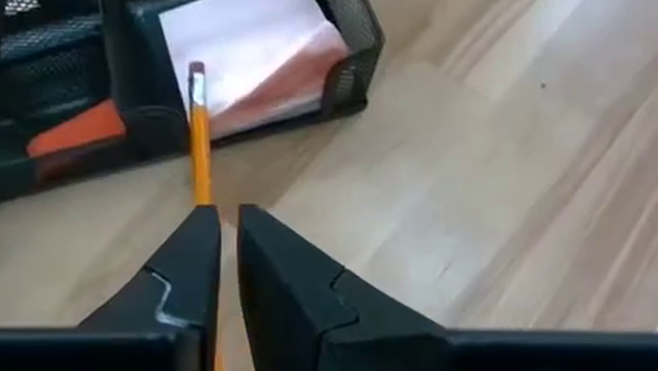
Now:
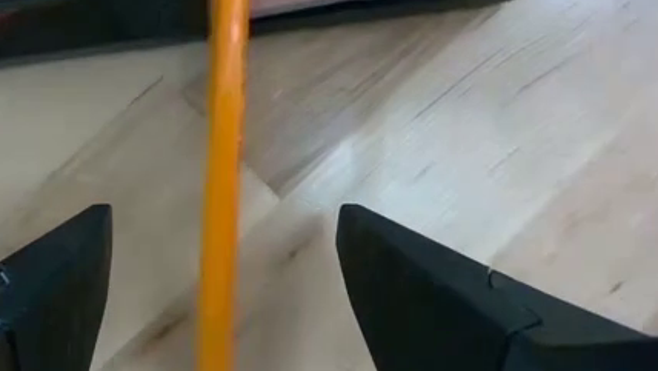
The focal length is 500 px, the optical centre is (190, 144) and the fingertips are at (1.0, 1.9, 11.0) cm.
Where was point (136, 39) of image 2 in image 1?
[155, 157]
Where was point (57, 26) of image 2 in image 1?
[113, 155]
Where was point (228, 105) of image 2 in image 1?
[205, 183]
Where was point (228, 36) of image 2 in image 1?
[200, 151]
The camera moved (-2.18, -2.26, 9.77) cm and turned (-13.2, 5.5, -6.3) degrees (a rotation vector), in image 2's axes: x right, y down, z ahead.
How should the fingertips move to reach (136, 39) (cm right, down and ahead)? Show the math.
Match in image 1: (155, 157)
Lens distortion: small
Without the rotation = (155, 157) rotated by (13.2, -5.5, 6.3) degrees = (110, 33)
Disparity in x = 110 - 136 = -26 px
Pixels from centre = 110 - 190 = -80 px
Depth = (focal length × move right - pixels from centre × move ahead) / disparity = (500 × (-2.18) - (-80) × 9.77) / (-26) = (-1090 - (-781.6)) / (-26) = -308.4 / (-26) = 11.9 cm
Right of the camera = (x - centre x) × depth / focal length = (136 - 190) × 11.9 / 500 = -1.3 cm
Down from the camera = (y - centre y) × depth / focal length = (39 - 144) × 11.9 / 500 = -2.5 cm
Offset = (right, down, depth) - fingertips = (-1.3, -2.5, 11.9) - (1.0, 1.9, 11.0) = (-2.3, -4.4, 0.9) cm
Between the fingers? no
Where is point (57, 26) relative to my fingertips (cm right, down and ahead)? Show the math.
Match in image 1: (113, 155)
Lens distortion: small
Without the rotation = (113, 155) rotated by (13.2, -5.5, 6.3) degrees = (66, 26)
Disparity in x = 66 - 57 = 9 px, too small to triangulate
Estimated depth ≈ 11.3 cm
Right of the camera = (x - centre x) × depth / focal length = (57 - 190) × 11.3 / 500 = -3.0 cm
Down from the camera = (y - centre y) × depth / focal length = (26 - 144) × 11.3 / 500 = -2.7 cm
Offset = (right, down, depth) - fingertips = (-3.0, -2.7, 11.3) - (1.0, 1.9, 11.0) = (-4.0, -4.6, 0.3) cm
Between the fingers? no
